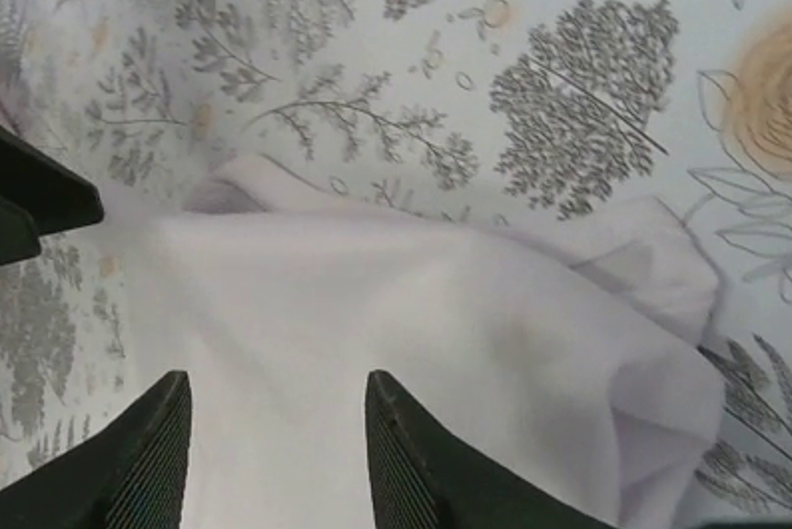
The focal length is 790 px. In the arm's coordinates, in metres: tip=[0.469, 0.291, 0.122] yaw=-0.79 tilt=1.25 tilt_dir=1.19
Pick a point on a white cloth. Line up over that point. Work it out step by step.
White cloth: pixel (417, 314)
Where the gripper would land: (455, 394)
Gap right in the image: about -0.011 m
Gap up in the image: about 0.020 m
Image right, in the arm's axes = (cos(yaw), sin(yaw)) = (cos(-0.79), sin(-0.79)) = (0.704, -0.710)
Image up, in the arm's axes = (-sin(yaw), cos(yaw)) = (0.710, 0.704)
Move = gap right * image right + gap up * image up = -0.011 * (0.704, -0.710) + 0.020 * (0.710, 0.704) = (0.006, 0.022) m
Target = tip + move = (0.469, 0.291) + (0.006, 0.022) = (0.475, 0.313) m
Distance to move = sqrt(0.006^2 + 0.022^2) = 0.023 m
Lined up already (within 0.02 m)? 0.023 >= 0.02, so no
